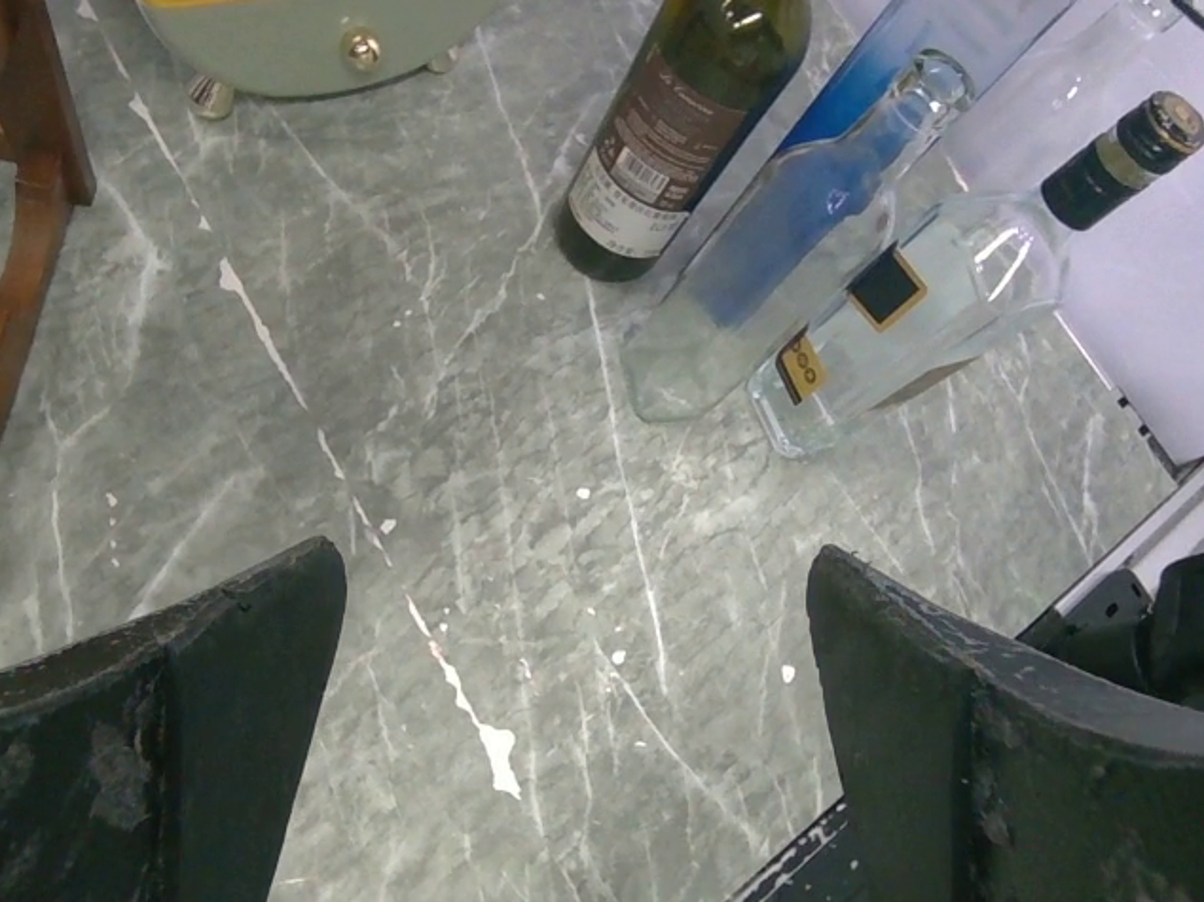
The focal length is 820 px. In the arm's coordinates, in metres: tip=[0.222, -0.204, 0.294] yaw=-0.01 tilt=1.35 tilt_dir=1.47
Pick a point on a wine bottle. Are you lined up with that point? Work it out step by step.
Wine bottle: pixel (689, 355)
Going straight down, the gripper lands at: (369, 733)
Gap right in the image ≈ 0.152 m
Gap up in the image ≈ 0.219 m
Image right, in the arm's axes = (cos(yaw), sin(yaw)) = (cos(-0.01), sin(-0.01)) = (1.000, -0.010)
Image up, in the arm's axes = (-sin(yaw), cos(yaw)) = (0.010, 1.000)
Move = gap right × image right + gap up × image up = 0.152 × (1.000, -0.010) + 0.219 × (0.010, 1.000) = (0.154, 0.217) m
New position = tip + move = (0.222, -0.204) + (0.154, 0.217) = (0.376, 0.013) m
Length of the move = √(0.154² + 0.217²) = 0.266 m
Lined up (within 0.02 m)? 0.266 ≥ 0.02, so no
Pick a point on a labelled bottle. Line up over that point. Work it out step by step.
Labelled bottle: pixel (717, 61)
Going straight down, the gripper lands at: (369, 733)
Gap right in the image ≈ 0.097 m
Gap up in the image ≈ 0.284 m
Image right, in the arm's axes = (cos(yaw), sin(yaw)) = (cos(-0.01), sin(-0.01)) = (1.000, -0.010)
Image up, in the arm's axes = (-sin(yaw), cos(yaw)) = (0.010, 1.000)
Move = gap right × image right + gap up × image up = 0.097 × (1.000, -0.010) + 0.284 × (0.010, 1.000) = (0.100, 0.283) m
New position = tip + move = (0.222, -0.204) + (0.100, 0.283) = (0.322, 0.079) m
Length of the move = √(0.100² + 0.283²) = 0.300 m
Lined up already (within 0.02 m)? 0.300 ≥ 0.02, so no
